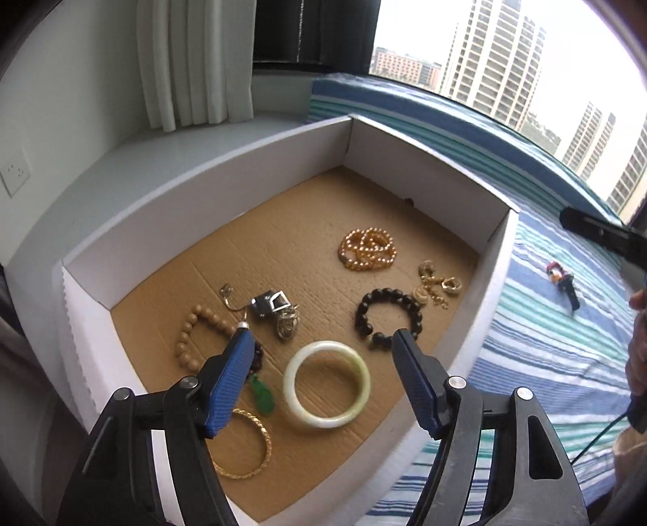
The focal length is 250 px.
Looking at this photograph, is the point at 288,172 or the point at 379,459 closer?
the point at 379,459

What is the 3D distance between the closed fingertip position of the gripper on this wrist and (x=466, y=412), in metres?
0.086

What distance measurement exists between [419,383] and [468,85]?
801mm

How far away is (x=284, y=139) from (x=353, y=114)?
0.516 ft

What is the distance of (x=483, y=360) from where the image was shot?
0.762 feet

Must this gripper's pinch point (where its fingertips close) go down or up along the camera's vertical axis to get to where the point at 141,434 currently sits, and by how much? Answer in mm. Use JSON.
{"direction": "down", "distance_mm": 22}

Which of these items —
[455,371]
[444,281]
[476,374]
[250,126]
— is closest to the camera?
[455,371]

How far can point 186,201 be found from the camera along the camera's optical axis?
239 mm

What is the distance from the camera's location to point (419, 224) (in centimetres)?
35.6

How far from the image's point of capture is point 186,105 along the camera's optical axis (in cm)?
47.4

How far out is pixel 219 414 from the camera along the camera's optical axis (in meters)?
0.068

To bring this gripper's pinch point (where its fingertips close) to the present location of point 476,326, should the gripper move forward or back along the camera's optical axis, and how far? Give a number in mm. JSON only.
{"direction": "forward", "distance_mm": 22}

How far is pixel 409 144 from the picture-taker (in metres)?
0.325

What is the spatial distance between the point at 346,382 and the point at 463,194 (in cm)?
29.7

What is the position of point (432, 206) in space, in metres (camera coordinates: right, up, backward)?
(0.175, 0.098, -0.358)

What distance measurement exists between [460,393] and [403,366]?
0.033 metres

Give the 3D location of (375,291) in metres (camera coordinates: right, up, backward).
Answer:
(0.059, -0.025, -0.266)

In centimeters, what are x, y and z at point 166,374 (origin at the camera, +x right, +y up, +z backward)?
(-15.0, -10.2, -19.1)

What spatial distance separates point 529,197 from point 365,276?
599 mm

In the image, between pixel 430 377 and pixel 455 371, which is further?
pixel 455 371

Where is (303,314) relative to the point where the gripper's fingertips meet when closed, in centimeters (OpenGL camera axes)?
(-1.8, -1.1, -11.9)

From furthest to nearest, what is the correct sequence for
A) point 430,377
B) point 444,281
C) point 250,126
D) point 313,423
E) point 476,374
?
point 250,126 → point 444,281 → point 476,374 → point 313,423 → point 430,377

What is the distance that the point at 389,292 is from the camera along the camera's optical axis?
268mm

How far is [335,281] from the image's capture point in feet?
0.914

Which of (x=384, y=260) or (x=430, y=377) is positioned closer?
(x=430, y=377)

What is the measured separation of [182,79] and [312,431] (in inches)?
28.99

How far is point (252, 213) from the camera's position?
32.8 cm
